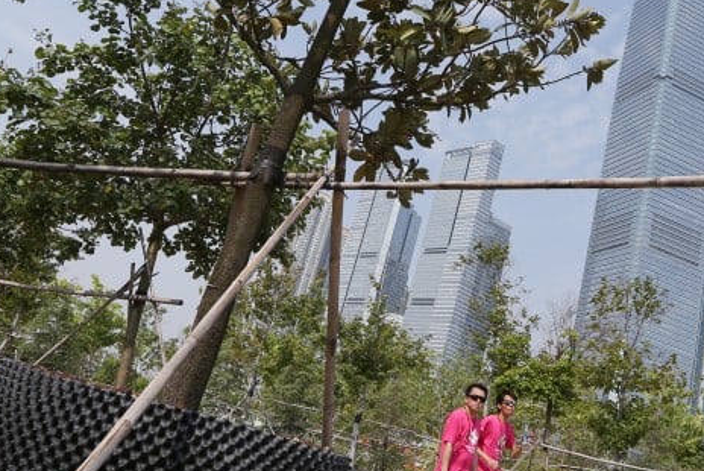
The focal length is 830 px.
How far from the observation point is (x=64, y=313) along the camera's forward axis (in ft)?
183

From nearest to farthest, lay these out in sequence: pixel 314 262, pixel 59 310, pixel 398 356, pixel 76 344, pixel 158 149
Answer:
1. pixel 158 149
2. pixel 398 356
3. pixel 76 344
4. pixel 59 310
5. pixel 314 262

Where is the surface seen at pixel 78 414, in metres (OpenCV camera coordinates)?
(-1.06, 0.69, 3.43)

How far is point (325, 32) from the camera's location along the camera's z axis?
5.29m

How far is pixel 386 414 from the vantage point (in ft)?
104

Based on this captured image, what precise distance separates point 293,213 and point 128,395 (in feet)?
3.84

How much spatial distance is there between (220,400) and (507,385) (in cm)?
1389

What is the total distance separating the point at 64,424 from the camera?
3424 mm

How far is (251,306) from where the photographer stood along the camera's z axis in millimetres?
28911

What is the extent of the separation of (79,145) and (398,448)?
16.4m

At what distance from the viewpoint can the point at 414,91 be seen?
5138 millimetres

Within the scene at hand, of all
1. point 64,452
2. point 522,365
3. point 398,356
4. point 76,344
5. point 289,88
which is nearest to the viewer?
point 64,452

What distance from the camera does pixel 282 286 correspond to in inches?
1121

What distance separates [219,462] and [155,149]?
939cm

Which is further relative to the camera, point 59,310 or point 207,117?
point 59,310

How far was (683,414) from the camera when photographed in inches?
1422

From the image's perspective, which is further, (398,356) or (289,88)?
(398,356)

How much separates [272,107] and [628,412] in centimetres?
1150

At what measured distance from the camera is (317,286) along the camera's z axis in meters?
31.3

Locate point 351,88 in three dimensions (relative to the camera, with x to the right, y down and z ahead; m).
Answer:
(0.01, -0.94, 5.34)

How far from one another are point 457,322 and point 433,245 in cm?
773

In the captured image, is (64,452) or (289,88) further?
(289,88)

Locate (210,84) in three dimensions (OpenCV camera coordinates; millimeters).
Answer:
(-2064, -2247, 12569)
